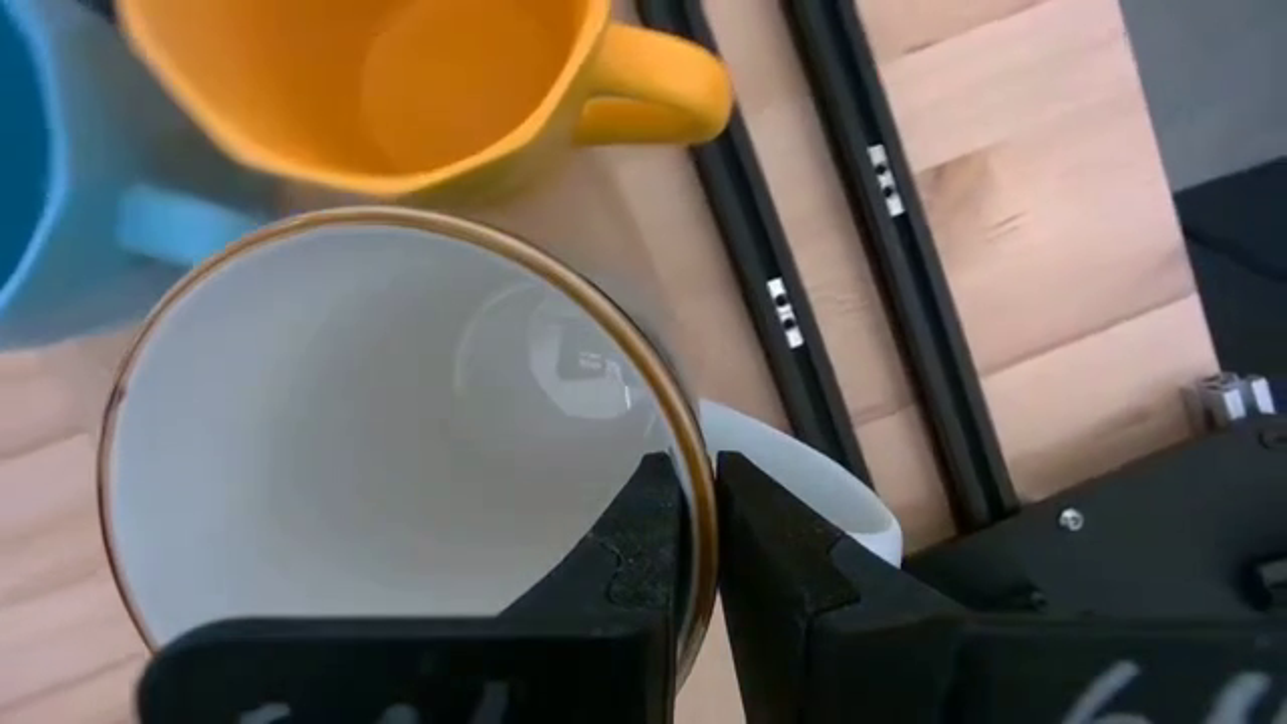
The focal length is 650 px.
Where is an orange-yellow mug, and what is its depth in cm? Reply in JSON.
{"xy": [383, 81], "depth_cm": 19.8}
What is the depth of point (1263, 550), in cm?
26.8
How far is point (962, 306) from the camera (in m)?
0.274
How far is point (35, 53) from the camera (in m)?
0.115
